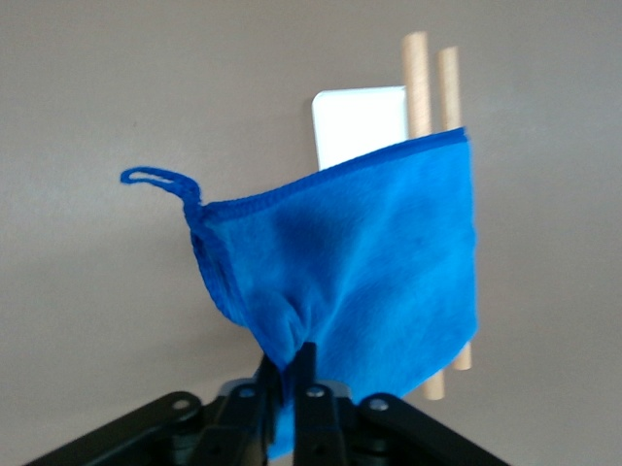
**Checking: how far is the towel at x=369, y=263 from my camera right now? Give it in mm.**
Approximately 233 mm

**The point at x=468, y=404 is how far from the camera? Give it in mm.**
Approximately 417 mm

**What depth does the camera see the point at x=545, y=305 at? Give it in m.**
Approximately 0.431 m

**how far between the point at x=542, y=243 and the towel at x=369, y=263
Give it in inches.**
Approximately 11.7 in

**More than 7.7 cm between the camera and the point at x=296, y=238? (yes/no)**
Yes

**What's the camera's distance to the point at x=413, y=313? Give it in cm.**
Approximately 25.8 cm

